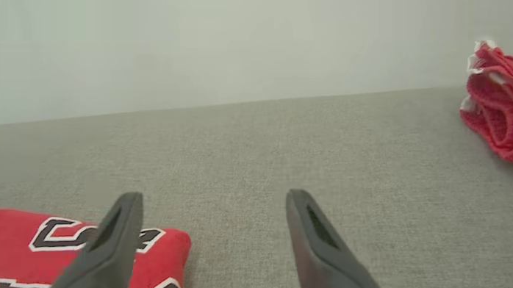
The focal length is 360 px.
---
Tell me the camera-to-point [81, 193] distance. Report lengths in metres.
0.288 metres
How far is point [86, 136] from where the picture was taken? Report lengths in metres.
0.398 metres
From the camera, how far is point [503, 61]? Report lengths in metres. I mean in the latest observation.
0.308 metres
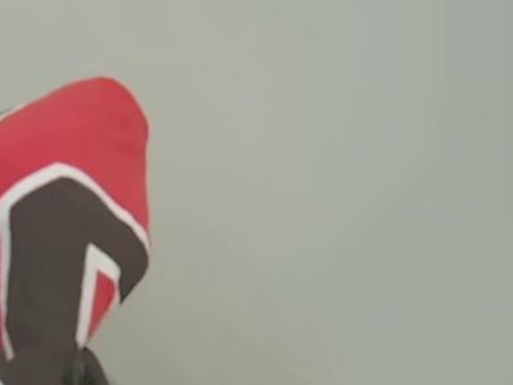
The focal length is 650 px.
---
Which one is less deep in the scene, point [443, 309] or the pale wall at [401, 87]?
the pale wall at [401, 87]
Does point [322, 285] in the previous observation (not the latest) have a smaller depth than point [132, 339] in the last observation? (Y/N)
Y
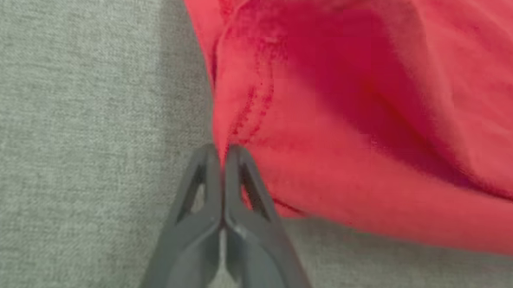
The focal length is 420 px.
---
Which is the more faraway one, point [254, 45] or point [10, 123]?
point [254, 45]
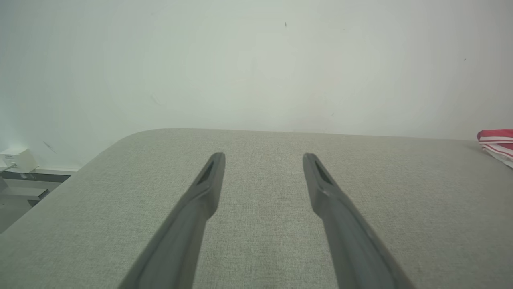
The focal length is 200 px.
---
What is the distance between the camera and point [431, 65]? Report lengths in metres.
0.576 metres
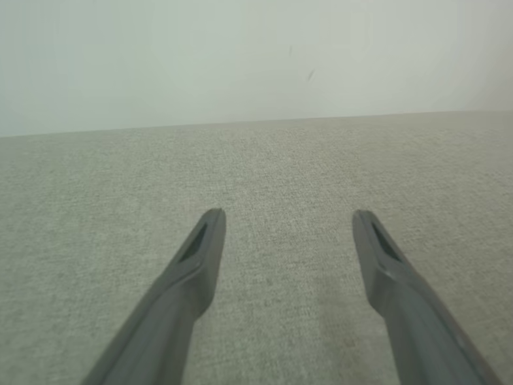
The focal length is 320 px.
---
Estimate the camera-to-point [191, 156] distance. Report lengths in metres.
0.232 metres
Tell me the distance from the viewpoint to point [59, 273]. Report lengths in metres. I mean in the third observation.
0.103 metres
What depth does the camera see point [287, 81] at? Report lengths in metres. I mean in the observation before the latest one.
0.601 metres
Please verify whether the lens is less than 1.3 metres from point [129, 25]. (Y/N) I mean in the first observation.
Y
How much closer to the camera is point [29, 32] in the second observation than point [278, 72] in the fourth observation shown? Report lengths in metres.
0.195 metres
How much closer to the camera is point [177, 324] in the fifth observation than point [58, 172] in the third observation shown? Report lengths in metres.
0.043 metres
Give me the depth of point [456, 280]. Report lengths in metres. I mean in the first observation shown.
0.197 metres
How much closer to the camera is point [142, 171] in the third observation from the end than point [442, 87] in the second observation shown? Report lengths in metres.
0.389 metres
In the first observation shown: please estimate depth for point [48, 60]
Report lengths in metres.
0.636 metres
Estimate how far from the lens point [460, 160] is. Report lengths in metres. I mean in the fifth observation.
0.227 metres
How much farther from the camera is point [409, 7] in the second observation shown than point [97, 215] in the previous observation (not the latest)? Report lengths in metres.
0.228 metres
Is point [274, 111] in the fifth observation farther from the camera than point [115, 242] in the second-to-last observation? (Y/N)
Y
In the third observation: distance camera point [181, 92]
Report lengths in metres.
0.147 metres
